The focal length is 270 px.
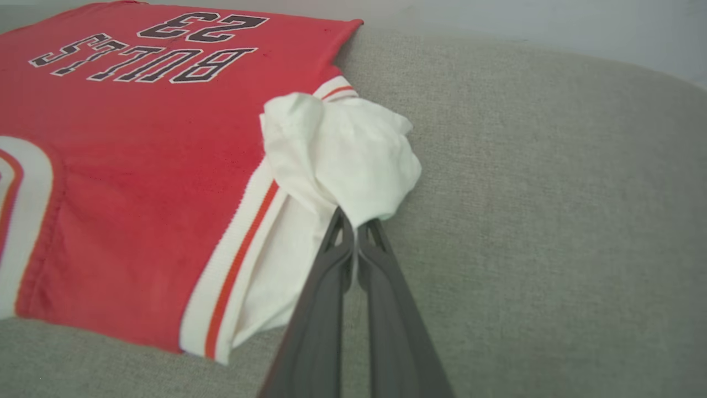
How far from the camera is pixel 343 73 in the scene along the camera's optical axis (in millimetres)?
209

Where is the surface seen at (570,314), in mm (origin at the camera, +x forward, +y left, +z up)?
(142, -119, -65)

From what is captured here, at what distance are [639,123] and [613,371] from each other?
0.587 ft

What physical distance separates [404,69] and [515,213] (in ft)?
0.435

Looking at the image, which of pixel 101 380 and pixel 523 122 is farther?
pixel 523 122

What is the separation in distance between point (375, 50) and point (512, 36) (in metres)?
0.145

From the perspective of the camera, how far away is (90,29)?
250mm

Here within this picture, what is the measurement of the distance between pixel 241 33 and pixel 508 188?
0.249 m

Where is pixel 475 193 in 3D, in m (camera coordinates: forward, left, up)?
(0.167, -0.077, 0.001)

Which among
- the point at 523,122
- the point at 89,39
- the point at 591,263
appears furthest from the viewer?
the point at 89,39

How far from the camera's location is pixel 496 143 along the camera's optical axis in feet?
0.595

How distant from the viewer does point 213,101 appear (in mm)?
185

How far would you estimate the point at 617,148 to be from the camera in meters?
0.183

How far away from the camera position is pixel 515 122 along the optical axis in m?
0.189

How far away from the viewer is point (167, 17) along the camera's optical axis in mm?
256

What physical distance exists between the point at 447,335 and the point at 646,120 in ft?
0.745

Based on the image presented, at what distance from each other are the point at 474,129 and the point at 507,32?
0.146m

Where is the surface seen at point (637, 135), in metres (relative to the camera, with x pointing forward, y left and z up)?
(0.189, -0.211, 0.044)

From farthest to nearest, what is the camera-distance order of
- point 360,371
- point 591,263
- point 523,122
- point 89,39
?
1. point 89,39
2. point 523,122
3. point 591,263
4. point 360,371

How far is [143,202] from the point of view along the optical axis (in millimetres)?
144

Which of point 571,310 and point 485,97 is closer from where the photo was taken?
point 571,310

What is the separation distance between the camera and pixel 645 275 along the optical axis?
151 millimetres

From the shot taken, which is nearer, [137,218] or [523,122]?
[137,218]
